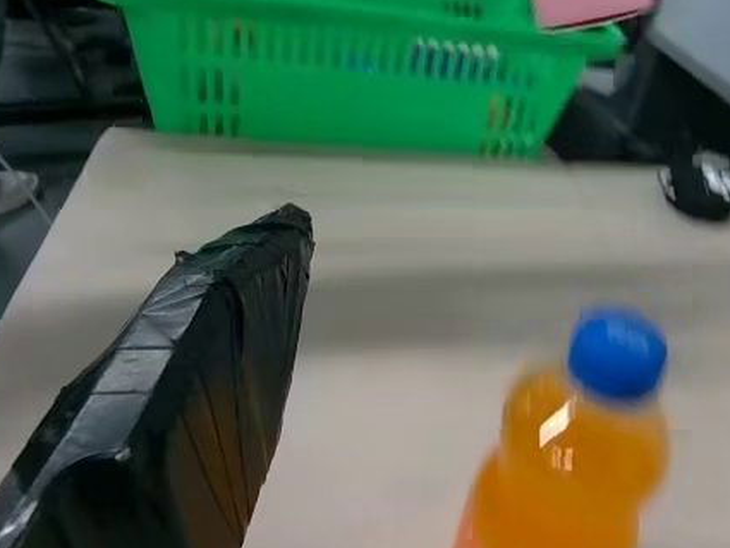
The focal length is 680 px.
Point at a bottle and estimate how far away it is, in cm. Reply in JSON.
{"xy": [567, 473], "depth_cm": 19.9}
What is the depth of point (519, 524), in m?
0.210
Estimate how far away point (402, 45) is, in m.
0.529
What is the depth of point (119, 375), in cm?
5.9
